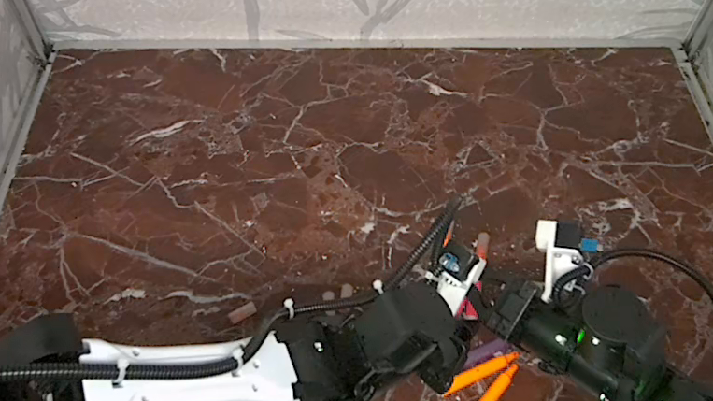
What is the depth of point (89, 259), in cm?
97.8
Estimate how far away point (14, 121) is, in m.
1.194
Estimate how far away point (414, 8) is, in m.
1.224
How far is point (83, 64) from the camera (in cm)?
121.7
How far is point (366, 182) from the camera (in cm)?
105.8
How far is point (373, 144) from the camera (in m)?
1.101
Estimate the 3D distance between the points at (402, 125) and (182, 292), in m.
0.430
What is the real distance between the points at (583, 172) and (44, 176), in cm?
83.6
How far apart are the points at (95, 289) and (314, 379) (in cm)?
48.7
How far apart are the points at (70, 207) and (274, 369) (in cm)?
59.4
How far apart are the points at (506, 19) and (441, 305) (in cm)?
74.3
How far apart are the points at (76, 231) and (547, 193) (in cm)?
70.1
